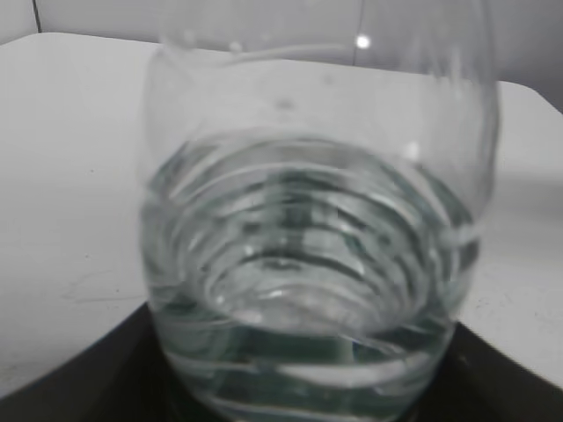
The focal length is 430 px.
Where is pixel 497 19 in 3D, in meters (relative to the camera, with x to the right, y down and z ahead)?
(0.213, -0.175, 0.432)

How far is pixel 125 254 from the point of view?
0.196m

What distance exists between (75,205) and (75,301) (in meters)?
0.071

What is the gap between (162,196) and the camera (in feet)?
0.784

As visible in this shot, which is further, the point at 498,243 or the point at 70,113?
the point at 70,113

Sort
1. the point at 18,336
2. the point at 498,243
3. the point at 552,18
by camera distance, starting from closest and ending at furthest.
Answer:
the point at 18,336
the point at 498,243
the point at 552,18

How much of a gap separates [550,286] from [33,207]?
0.247m

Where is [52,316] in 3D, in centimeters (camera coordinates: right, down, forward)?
(-8.7, 4.5, 16.5)

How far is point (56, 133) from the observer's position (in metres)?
0.295

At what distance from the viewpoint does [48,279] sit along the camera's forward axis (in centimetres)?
18.1

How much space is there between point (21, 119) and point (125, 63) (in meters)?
0.142

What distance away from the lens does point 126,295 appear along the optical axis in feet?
0.576

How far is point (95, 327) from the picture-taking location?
162mm

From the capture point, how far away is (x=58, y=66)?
411 mm

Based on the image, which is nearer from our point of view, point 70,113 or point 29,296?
point 29,296

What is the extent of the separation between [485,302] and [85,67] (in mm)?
395

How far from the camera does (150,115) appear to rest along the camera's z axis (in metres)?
0.326

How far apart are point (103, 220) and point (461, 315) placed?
0.557 feet

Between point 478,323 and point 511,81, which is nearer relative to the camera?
point 478,323

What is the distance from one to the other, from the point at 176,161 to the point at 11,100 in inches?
6.50

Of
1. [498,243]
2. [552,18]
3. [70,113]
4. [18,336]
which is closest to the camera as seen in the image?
[18,336]

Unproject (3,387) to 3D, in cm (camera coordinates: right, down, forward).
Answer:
(-9.0, 6.2, 14.1)

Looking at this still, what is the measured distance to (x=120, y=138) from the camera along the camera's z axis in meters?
0.292
